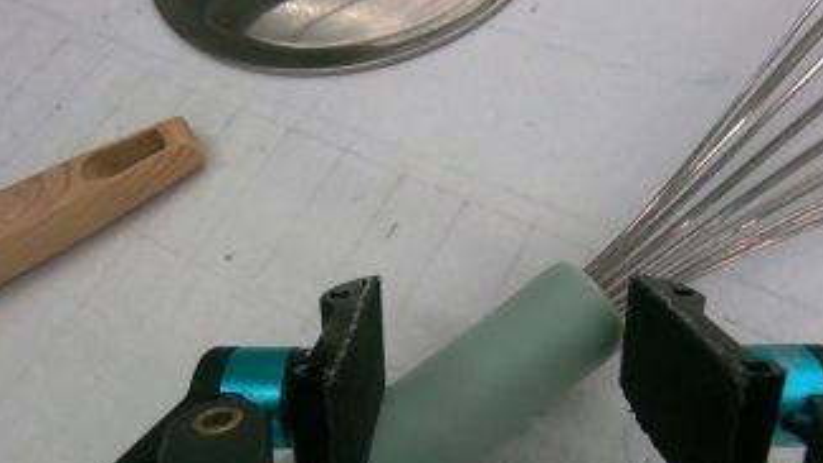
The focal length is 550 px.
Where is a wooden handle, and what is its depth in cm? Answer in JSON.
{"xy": [6, 231], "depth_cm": 13.6}
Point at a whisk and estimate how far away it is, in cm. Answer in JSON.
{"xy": [786, 168], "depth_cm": 13.3}
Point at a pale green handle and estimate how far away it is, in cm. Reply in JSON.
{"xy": [464, 401], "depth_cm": 9.7}
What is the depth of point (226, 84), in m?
0.170
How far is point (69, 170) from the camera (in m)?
0.142
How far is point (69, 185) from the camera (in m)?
0.141
